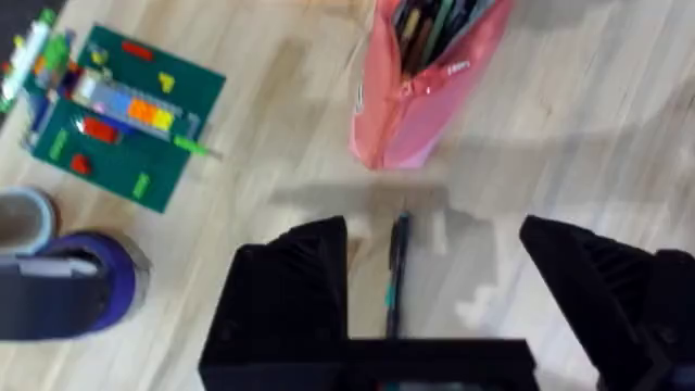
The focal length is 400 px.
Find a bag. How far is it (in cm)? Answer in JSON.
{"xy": [418, 92], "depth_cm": 31.1}
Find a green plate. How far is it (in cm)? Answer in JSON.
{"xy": [163, 167], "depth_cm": 41.4}
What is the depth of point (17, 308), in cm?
28.2
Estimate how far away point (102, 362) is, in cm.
40.4
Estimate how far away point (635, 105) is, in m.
0.398
